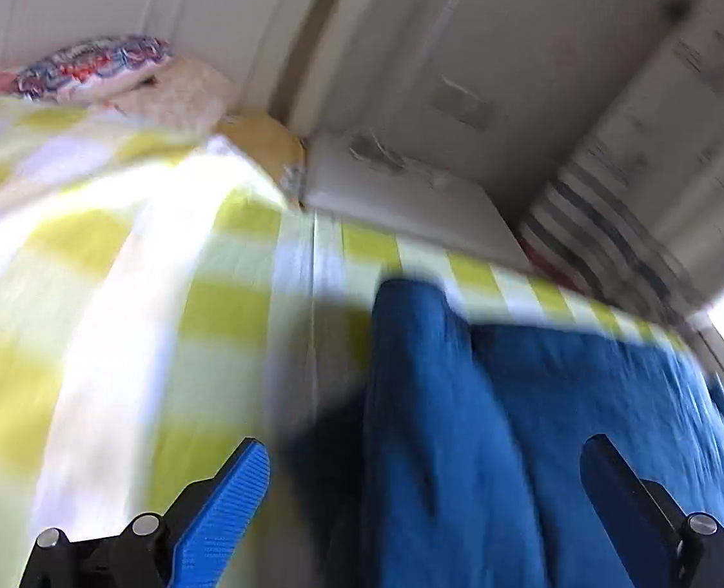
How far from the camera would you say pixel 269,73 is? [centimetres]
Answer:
86.4 cm
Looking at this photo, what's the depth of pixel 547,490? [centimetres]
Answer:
17.8 cm
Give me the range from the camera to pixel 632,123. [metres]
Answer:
0.742 m
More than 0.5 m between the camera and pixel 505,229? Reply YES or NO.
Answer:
YES
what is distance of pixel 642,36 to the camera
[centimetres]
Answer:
78.5 cm
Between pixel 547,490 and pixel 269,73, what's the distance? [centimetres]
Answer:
100.9 cm
